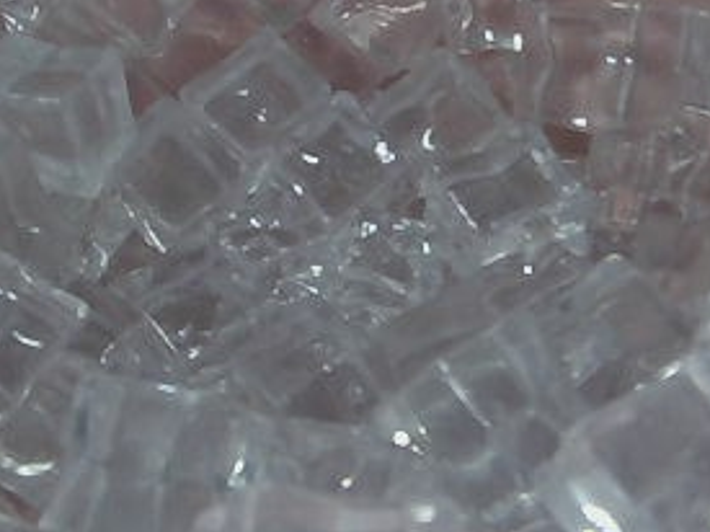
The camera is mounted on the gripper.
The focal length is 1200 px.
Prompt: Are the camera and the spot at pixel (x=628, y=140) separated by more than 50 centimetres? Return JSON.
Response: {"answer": false}

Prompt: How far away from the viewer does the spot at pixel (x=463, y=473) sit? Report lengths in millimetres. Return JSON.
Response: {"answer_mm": 169}

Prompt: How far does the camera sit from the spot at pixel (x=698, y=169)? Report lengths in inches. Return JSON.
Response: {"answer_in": 8.3}

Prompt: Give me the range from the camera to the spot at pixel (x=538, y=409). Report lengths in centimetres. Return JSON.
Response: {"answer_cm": 17.3}

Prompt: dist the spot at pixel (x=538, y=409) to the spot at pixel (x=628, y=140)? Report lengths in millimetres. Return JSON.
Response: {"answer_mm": 68}

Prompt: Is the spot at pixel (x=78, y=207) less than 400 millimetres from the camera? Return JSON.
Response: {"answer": true}

